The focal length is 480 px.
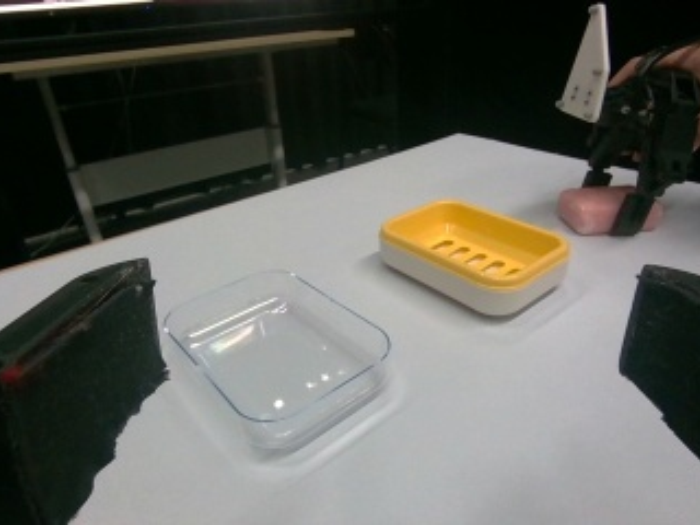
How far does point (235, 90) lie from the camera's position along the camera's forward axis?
2.240 metres

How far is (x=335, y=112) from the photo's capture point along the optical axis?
2.606 m

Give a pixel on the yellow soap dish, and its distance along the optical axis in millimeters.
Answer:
[473,250], 403 millimeters

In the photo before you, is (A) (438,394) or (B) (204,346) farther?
(B) (204,346)

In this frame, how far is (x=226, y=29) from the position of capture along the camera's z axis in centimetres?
129.8

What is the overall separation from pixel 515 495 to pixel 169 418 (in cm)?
18.5

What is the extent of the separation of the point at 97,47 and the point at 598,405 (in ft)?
4.207

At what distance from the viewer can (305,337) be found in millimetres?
325

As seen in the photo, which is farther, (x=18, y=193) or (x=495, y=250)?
(x=18, y=193)

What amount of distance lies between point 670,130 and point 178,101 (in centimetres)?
210.4

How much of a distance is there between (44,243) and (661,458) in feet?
7.709

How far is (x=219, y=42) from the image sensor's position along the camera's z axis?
4.237 feet

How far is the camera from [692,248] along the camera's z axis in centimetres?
40.5

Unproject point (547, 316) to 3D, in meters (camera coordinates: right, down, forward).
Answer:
(0.138, 0.038, 0.333)

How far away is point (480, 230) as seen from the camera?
0.411 m

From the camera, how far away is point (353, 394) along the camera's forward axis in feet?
0.889

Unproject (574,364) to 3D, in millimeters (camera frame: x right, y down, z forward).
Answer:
(136, 62, 288)

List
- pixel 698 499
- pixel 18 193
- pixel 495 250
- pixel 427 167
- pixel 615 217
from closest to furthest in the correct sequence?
1. pixel 698 499
2. pixel 495 250
3. pixel 615 217
4. pixel 427 167
5. pixel 18 193
